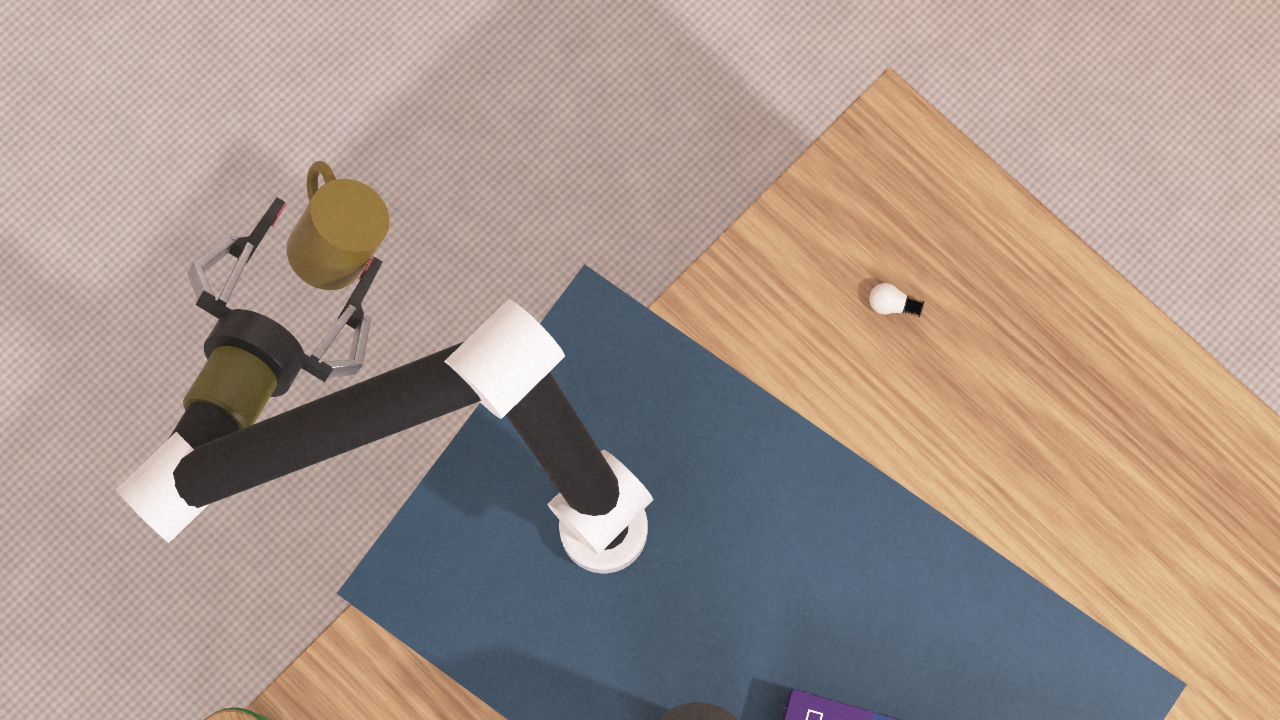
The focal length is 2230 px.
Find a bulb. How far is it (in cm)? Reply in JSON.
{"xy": [893, 301], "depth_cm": 206.0}
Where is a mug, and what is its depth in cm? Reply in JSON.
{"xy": [336, 230], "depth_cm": 189.4}
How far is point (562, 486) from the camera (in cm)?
180.3
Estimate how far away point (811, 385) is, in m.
2.07
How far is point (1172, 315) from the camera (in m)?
2.75
